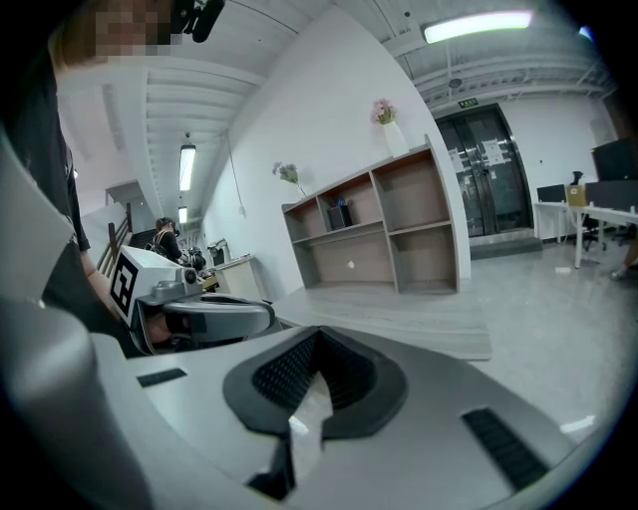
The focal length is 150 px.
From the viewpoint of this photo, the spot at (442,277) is 342 mm away.
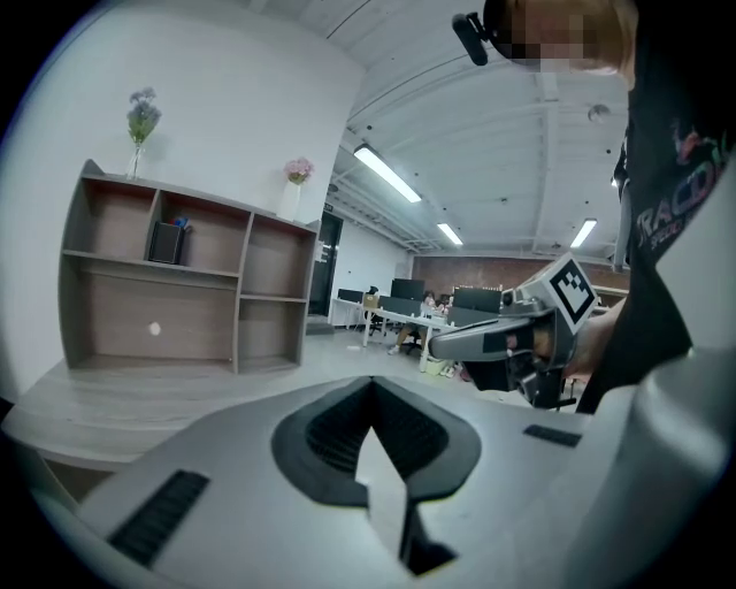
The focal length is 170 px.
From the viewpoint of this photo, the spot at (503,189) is 1253 mm away.
